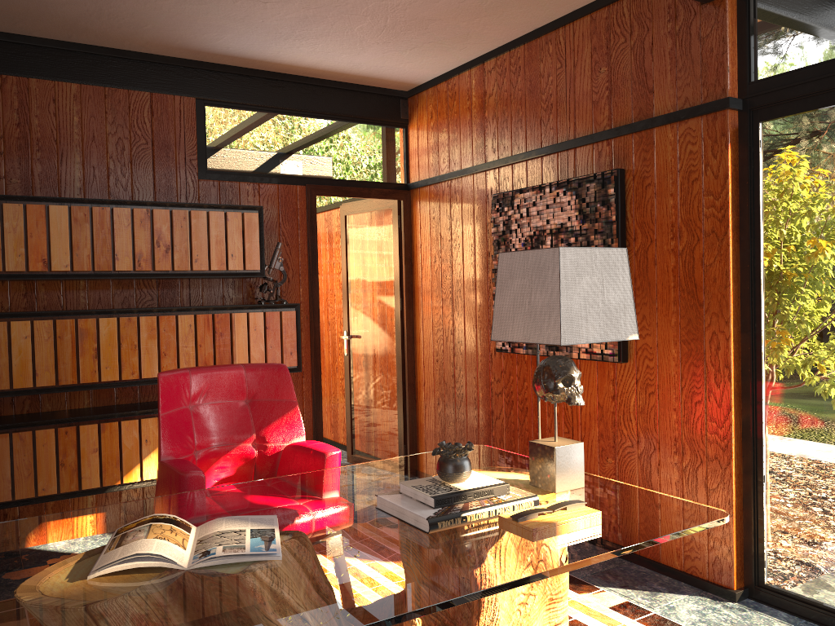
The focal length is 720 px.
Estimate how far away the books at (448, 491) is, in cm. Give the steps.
Endpoints: (406, 495), (506, 482)
Physical size ≈ 28.6 cm
Size in pixels = √((506 - 406)² + (495 - 482)²) = 101 px
Distance from the camera = focal length × physical size / size in pixels = 720 × 28.6 / 101 = 203.9 cm
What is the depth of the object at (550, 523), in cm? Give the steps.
Endpoints: (511, 532), (600, 511)
Physical size ≈ 24.0 cm
Size in pixels = √((600 - 511)² + (532 - 511)²) = 91 px
Distance from the camera = focal length × physical size / size in pixels = 720 × 24.0 / 91 = 189.9 cm
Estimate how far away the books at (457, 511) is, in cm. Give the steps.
Endpoints: (376, 507), (538, 499)
Physical size ≈ 45.7 cm
Size in pixels = √((538 - 376)² + (507 - 499)²) = 162 px
Distance from the camera = focal length × physical size / size in pixels = 720 × 45.7 / 162 = 203.1 cm
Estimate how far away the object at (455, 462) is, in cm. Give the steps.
Endpoints: (452, 443), (452, 483)
Physical size ≈ 11.4 cm
Size in pixels = 483 - 443 = 40 px
Distance from the camera = focal length × physical size / size in pixels = 720 × 11.4 / 40 = 205.2 cm
